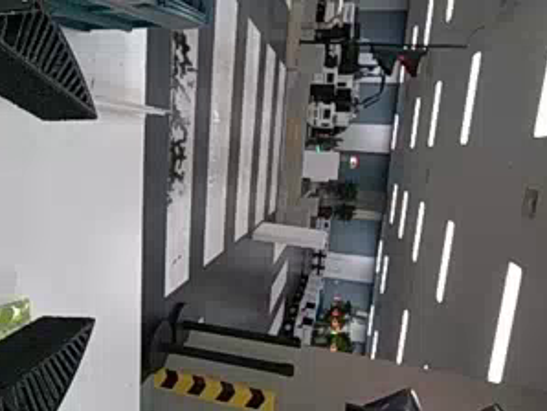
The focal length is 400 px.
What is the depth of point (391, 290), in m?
10.304
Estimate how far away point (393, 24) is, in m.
12.776
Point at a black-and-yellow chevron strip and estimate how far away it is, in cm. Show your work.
Pixel: (234, 395)
Opposite edges: (154, 376), (274, 404)
Size in the image = √((274 − 154)² + (404 − 376)²) = 123 px
True size ≈ 77.5 cm
Distance = focal length × true size ÷ size in the image = 400 × 77.5 ÷ 123 = 252.0 cm
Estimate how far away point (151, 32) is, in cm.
209.0
